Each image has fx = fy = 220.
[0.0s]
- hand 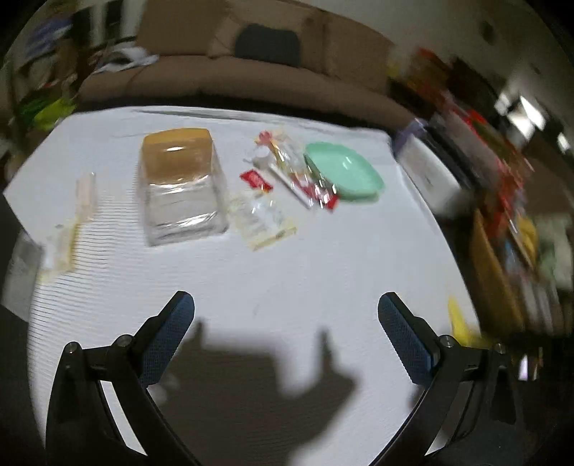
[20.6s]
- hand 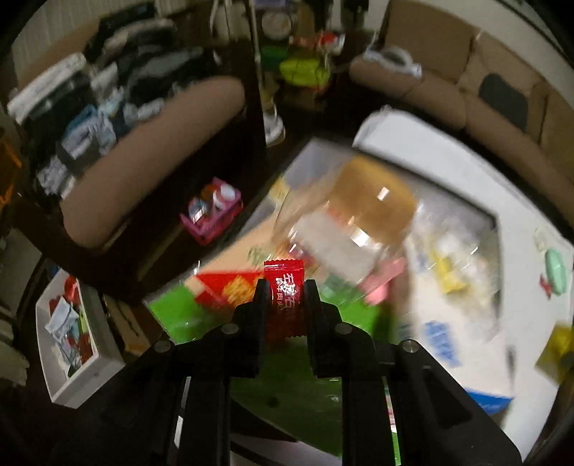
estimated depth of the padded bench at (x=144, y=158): 0.462 m.
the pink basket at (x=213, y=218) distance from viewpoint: 0.725 m.
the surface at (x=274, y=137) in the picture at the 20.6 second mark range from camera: 1.075 m.
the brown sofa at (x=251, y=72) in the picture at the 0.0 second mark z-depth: 0.773 m.
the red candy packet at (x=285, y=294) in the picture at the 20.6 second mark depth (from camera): 0.114 m.
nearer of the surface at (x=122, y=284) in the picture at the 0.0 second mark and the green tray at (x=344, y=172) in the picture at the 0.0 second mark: The surface at (x=122, y=284) in the picture at the 0.0 second mark.
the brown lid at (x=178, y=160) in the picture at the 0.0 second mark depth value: 0.238 m.
